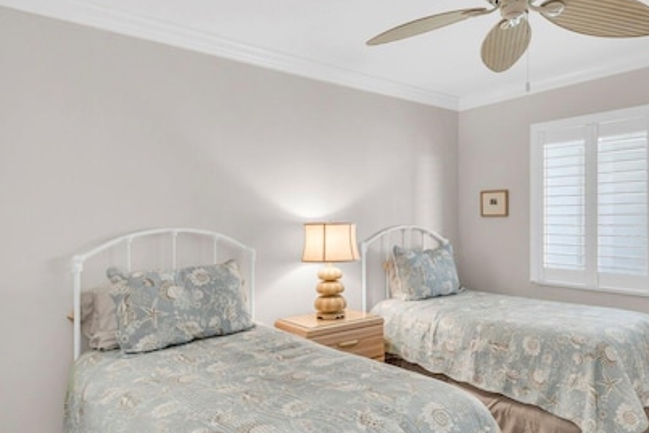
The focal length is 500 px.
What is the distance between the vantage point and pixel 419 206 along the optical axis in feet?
15.0

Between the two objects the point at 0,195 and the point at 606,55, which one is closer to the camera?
the point at 0,195

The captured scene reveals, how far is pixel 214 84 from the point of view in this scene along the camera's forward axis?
11.3 feet

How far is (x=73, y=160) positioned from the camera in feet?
9.79

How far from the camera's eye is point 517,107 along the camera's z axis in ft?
14.1

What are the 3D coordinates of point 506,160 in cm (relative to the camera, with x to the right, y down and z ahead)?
(169, -52, 439)

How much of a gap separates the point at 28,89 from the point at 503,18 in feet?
8.06

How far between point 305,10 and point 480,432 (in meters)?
2.40

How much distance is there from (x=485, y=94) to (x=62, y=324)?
12.4ft

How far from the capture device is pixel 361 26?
3113mm

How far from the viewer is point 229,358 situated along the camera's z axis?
2441 millimetres

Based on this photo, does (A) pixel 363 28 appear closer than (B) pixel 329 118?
Yes

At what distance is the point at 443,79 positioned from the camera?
422 centimetres

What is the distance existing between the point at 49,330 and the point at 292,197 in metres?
1.69

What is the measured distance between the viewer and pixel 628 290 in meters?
3.45

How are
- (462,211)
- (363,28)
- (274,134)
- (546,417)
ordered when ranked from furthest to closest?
(462,211)
(274,134)
(363,28)
(546,417)

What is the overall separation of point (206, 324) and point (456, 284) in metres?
2.16

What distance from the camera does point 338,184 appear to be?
404cm

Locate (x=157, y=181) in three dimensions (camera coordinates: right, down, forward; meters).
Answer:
(-1.00, -0.22, 3.24)

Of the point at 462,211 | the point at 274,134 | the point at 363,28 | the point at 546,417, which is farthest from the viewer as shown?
the point at 462,211

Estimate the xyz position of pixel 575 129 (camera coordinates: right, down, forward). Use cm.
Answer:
(206, -72, 382)

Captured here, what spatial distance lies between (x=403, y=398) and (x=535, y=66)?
3.03 m
